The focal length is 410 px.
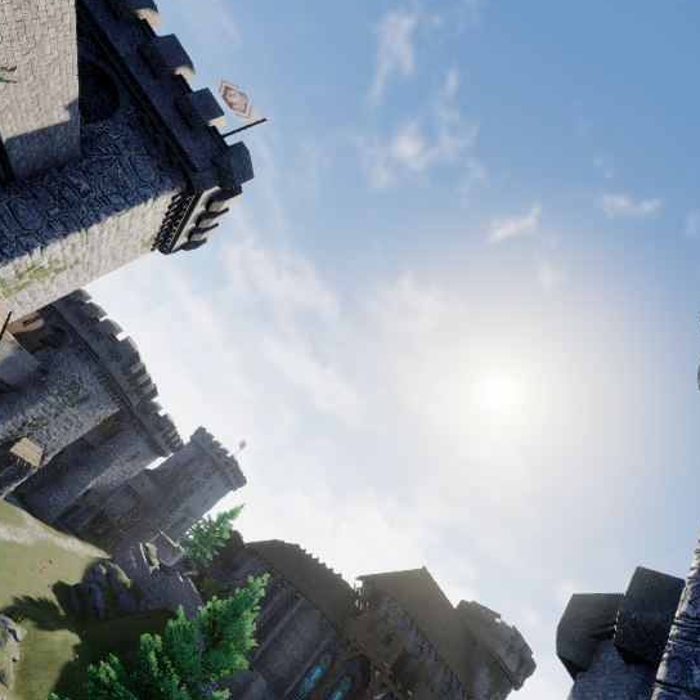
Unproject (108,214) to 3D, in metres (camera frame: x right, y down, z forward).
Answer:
(-10.23, -5.75, 17.67)

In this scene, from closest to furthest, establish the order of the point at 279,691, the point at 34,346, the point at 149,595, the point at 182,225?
1. the point at 182,225
2. the point at 279,691
3. the point at 34,346
4. the point at 149,595

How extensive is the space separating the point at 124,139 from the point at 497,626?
5772 centimetres

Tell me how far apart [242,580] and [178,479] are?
42787 mm

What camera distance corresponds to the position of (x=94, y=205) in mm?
17351

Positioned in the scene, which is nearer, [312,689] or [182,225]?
[182,225]

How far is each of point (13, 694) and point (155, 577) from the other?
23.4 m

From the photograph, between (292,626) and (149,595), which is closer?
(292,626)

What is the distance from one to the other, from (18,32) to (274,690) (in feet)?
127

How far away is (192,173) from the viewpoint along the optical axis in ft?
63.0

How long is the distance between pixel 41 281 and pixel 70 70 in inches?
430

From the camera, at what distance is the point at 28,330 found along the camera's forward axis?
1202 inches

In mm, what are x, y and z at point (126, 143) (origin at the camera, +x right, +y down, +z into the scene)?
(-9772, -9037, 18248)

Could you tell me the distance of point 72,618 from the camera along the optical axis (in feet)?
112

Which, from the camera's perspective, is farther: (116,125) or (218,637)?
(116,125)

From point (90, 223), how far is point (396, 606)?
1578 inches

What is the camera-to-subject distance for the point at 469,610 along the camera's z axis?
50872 mm

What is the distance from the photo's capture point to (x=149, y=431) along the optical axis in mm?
54697

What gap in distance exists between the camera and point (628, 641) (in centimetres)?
834

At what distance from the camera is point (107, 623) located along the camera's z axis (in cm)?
3427

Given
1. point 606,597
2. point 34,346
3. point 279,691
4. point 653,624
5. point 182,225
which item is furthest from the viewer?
point 34,346

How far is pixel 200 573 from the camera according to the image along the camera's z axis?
50.5 metres

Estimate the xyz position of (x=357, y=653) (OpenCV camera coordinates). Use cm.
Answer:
(52, 2200, 2973)
